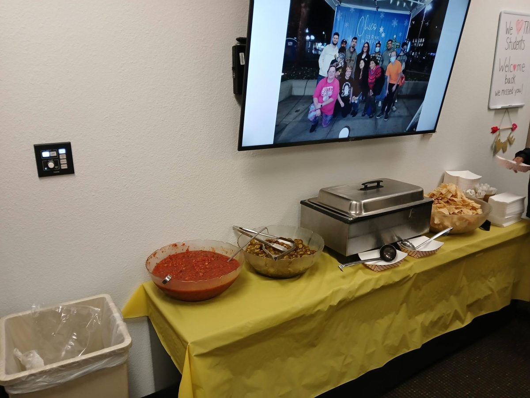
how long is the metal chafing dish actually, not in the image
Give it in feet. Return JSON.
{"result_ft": 1.7}
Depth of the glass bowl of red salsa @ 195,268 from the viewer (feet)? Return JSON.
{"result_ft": 6.2}
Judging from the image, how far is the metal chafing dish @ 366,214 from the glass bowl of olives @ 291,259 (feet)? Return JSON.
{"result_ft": 1.2}
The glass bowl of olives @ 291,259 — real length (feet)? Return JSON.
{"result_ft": 1.0}
